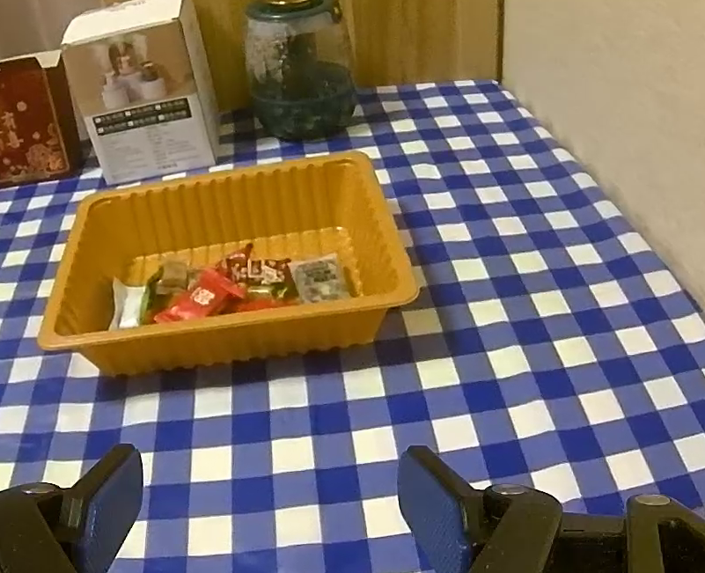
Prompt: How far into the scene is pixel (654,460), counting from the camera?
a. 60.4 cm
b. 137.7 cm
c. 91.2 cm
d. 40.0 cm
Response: d

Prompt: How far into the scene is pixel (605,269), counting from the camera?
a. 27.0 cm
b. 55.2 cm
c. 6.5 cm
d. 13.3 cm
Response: b

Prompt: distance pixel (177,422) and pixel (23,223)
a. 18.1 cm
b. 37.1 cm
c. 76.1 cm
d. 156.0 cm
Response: b

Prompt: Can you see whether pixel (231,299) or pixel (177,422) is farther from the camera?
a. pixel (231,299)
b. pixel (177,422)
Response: a

